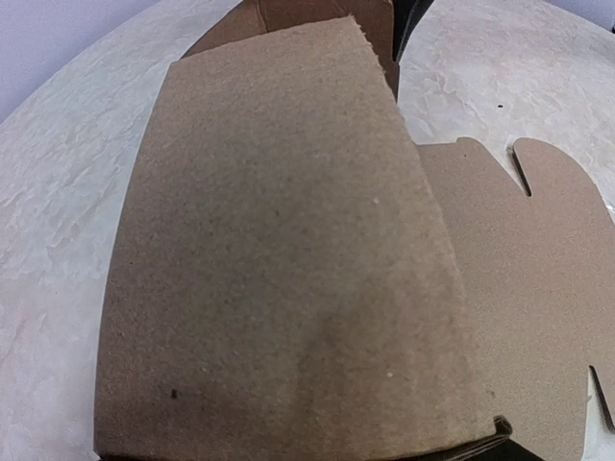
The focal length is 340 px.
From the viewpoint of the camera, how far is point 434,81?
0.237 metres

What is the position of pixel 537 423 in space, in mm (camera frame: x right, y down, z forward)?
(99, 83, 107)

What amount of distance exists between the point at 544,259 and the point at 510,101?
0.141 metres

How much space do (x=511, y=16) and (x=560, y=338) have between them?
0.395 m

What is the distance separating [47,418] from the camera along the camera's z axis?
5.05 inches

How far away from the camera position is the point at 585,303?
132 mm

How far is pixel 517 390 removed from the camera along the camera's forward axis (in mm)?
117

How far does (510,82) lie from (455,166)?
0.432ft

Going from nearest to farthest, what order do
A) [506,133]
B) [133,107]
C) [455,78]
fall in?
[506,133]
[455,78]
[133,107]

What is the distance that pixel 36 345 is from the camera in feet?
0.498

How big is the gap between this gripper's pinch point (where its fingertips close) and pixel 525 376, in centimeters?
9.9

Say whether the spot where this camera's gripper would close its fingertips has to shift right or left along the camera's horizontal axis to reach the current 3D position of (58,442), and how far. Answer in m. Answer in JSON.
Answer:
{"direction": "left", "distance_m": 0.135}

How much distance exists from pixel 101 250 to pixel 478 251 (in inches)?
8.45

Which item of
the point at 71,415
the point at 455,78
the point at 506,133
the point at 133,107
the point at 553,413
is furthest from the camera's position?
the point at 133,107

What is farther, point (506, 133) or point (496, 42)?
point (496, 42)

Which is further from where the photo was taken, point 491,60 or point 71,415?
point 491,60

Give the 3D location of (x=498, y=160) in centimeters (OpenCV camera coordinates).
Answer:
(12.0, -4.5, 18.9)

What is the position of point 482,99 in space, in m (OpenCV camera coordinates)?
(0.133, -0.101, 0.223)

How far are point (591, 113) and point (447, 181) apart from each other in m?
0.185

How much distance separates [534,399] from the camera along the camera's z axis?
113mm

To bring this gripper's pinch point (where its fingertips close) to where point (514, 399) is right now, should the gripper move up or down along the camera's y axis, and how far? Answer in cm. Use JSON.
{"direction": "down", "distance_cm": 2.2}

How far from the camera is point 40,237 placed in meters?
0.195

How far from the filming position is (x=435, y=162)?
190 millimetres

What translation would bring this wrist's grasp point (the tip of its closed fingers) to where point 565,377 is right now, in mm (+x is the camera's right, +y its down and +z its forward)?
(118, 17, 21)

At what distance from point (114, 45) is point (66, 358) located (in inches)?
16.01

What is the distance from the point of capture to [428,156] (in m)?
0.194

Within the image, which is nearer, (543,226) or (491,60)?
(543,226)
